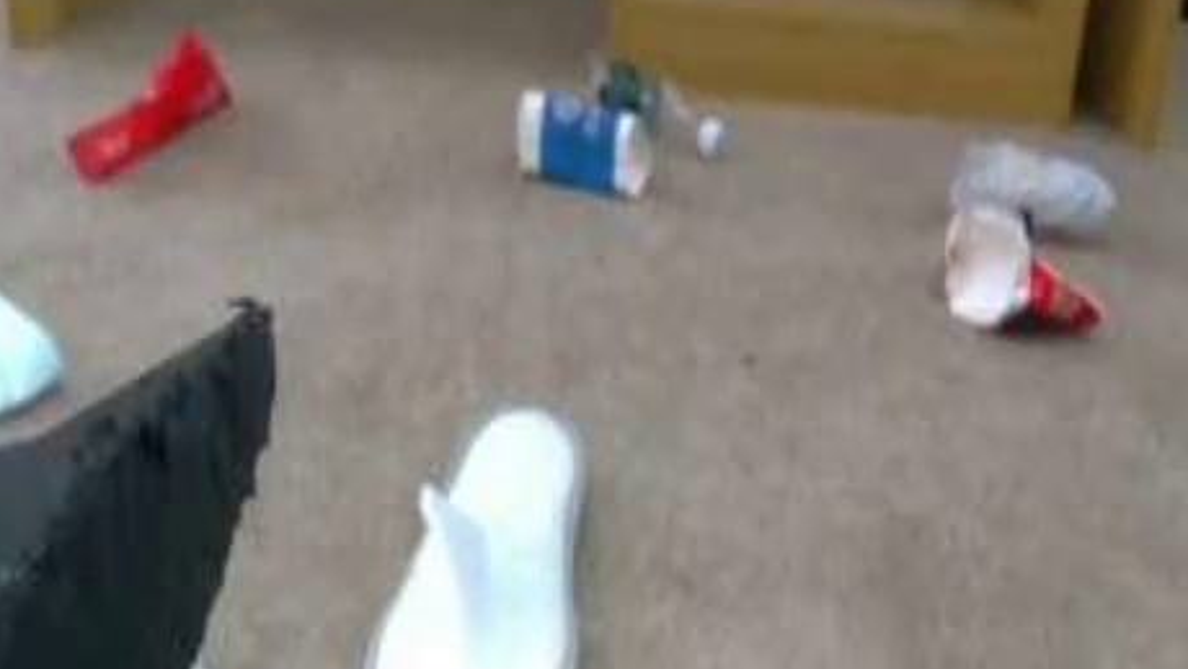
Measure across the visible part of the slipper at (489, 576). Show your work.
Real size ~ 9.2 cm
Edge pixels: (405, 573), (570, 580)
Apparent size = sqrt((570 - 405)**2 + (580 - 573)**2) = 165 px
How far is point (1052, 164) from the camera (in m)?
1.223
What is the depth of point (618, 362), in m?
0.947
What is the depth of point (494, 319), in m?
0.976
